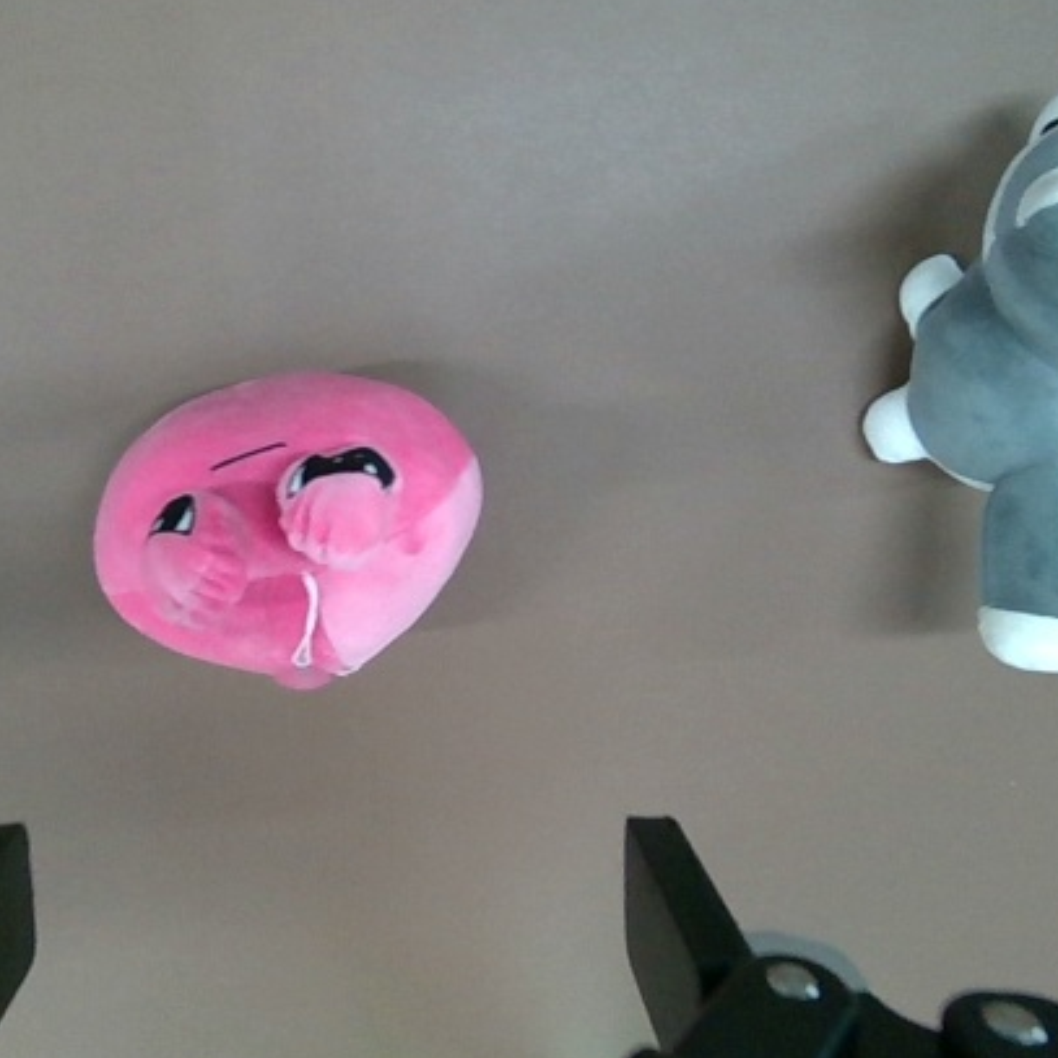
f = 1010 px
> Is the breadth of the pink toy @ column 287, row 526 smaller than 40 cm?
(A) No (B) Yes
(B) Yes
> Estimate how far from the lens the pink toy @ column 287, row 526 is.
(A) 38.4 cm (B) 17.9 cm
(A) 38.4 cm
